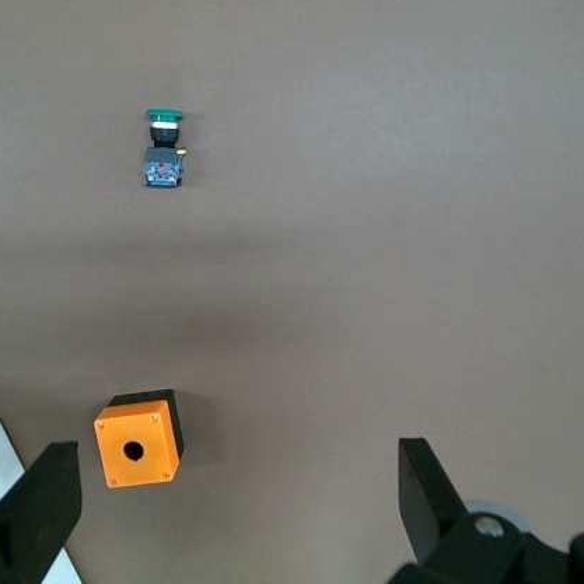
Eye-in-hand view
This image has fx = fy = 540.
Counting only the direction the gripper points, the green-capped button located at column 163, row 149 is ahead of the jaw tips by 40.3 cm.
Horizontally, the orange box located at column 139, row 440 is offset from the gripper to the left.
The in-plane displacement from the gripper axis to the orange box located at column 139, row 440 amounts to 12.7 cm left and 18.4 cm down.
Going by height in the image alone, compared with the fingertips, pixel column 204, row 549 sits lower.
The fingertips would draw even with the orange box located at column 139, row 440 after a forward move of 38.2 cm.
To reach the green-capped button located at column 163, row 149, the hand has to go left.
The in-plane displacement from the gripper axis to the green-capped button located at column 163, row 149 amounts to 9.9 cm left and 11.6 cm up.
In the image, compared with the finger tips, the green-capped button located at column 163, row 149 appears higher.
